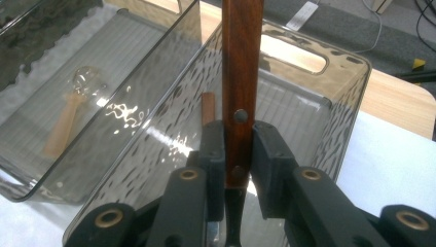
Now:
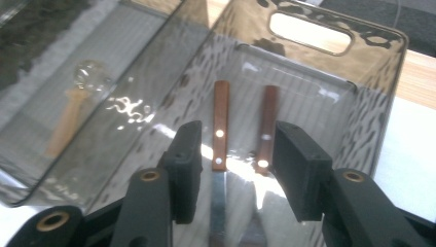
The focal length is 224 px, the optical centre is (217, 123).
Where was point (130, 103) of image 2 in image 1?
[126, 109]
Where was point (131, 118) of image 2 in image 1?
[126, 123]
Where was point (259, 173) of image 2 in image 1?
hidden
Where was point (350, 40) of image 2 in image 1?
[325, 62]
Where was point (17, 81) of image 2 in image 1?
[16, 83]
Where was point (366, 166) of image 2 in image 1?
[331, 173]
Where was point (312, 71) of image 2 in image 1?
[293, 86]
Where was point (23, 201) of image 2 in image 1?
[25, 197]
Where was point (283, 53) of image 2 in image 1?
[268, 69]
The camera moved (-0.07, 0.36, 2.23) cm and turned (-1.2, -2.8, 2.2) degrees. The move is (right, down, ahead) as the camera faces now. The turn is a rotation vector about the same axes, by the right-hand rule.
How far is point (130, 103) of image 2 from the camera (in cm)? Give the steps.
Same point in image 1: (126, 109)
Lens distortion: small
Without the rotation = (126, 109) rotated by (1.2, 2.8, -2.2) degrees = (138, 108)
Parallax in x = 138 - 130 = 8 px, too small to triangulate
Depth ≈ 20.4 cm
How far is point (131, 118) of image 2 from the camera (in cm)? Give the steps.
Same point in image 1: (126, 123)
Lens distortion: small
Without the rotation = (126, 123) rotated by (1.2, 2.8, -2.2) degrees = (138, 122)
Parallax in x = 138 - 131 = 7 px, too small to triangulate
Depth ≈ 21.7 cm
